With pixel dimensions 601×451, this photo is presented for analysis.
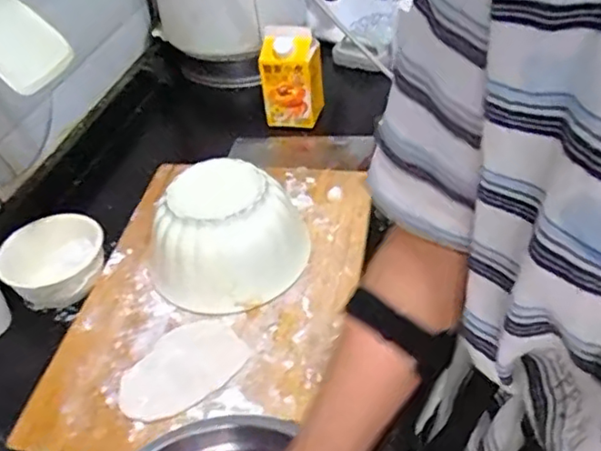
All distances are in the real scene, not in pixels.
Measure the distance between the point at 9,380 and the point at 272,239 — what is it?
33.9 centimetres

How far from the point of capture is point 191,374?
2.002 feet

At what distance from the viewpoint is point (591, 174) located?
223 millimetres

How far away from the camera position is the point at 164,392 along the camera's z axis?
1.955 ft

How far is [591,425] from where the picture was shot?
9.88 inches

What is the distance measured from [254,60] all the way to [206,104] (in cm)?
11.5

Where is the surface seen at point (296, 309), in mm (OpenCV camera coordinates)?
(-4, 90, 660)

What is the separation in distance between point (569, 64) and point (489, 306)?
0.500 feet

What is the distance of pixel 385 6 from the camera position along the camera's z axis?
1.162m

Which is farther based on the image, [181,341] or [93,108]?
[93,108]

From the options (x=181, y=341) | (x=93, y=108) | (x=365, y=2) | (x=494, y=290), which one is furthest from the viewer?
(x=365, y=2)

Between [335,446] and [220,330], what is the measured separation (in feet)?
0.972

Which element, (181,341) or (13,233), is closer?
(181,341)

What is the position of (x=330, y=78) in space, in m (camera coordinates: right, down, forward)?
(0.055, -0.267, 1.129)

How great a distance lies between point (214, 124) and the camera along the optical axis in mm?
1089

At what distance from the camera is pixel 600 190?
0.219 m

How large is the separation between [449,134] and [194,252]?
346 mm

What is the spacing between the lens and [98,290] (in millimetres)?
719

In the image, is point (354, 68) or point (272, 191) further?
point (354, 68)

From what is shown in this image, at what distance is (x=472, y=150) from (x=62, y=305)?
21.47 inches

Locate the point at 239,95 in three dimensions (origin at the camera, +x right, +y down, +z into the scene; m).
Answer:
(-0.110, -0.235, 1.116)

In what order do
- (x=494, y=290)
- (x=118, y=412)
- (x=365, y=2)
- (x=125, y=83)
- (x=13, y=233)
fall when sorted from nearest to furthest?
(x=494, y=290) < (x=118, y=412) < (x=13, y=233) < (x=125, y=83) < (x=365, y=2)

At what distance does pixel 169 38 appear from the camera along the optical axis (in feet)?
3.540
